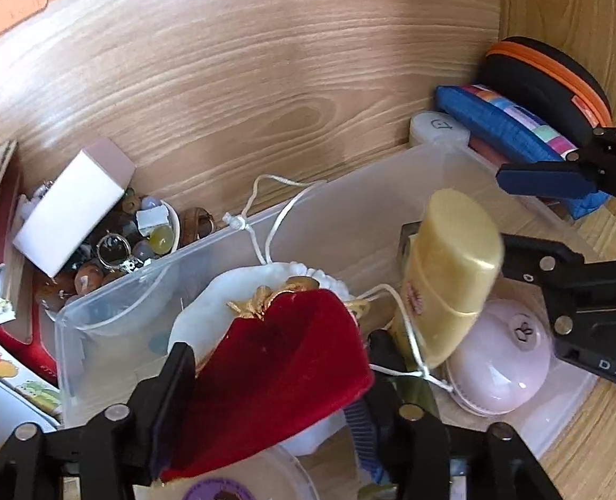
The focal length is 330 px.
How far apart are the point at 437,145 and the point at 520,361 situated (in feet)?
0.446

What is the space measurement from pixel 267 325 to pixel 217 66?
7.11 inches

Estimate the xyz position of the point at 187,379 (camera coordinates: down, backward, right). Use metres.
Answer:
(0.043, -0.096, -0.039)

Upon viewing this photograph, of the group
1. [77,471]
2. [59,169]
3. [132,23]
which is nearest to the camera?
[77,471]

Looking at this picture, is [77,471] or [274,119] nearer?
[77,471]

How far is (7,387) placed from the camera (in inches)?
4.48

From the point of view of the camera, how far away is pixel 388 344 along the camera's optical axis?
16.1 cm

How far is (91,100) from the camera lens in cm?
16.1

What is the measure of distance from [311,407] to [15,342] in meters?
0.164

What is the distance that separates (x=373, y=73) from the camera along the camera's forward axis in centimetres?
26.0

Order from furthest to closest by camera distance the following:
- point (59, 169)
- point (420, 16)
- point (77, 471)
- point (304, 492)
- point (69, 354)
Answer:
point (420, 16) > point (59, 169) > point (69, 354) > point (304, 492) > point (77, 471)

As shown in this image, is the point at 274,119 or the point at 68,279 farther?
the point at 274,119

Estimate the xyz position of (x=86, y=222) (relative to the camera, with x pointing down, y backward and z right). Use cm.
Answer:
(-1.6, -14.2, -11.5)

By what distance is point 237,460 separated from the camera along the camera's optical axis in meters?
0.074

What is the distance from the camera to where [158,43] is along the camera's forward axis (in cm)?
16.3

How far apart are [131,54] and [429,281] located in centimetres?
21.0

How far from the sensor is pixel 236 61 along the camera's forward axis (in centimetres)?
19.9

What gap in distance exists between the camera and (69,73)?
141 millimetres

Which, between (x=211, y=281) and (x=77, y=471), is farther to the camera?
(x=211, y=281)

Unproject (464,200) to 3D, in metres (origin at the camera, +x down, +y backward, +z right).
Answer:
(-0.018, -0.107, 0.057)

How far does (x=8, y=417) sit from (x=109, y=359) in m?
0.091

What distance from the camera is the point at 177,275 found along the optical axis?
0.505 ft

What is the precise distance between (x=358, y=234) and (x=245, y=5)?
175mm
